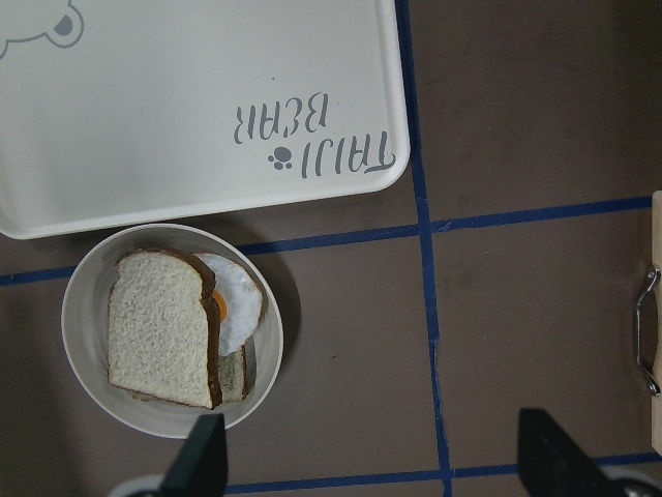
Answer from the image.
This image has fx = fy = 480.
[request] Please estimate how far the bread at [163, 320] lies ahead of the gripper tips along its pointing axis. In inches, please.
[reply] 9.4 in
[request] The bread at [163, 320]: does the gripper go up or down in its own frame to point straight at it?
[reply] down
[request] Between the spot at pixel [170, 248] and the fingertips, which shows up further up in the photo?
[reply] the spot at pixel [170, 248]
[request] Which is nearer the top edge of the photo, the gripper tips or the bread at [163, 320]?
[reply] the bread at [163, 320]
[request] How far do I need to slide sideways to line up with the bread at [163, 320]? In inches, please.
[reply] 6.1 in to the left
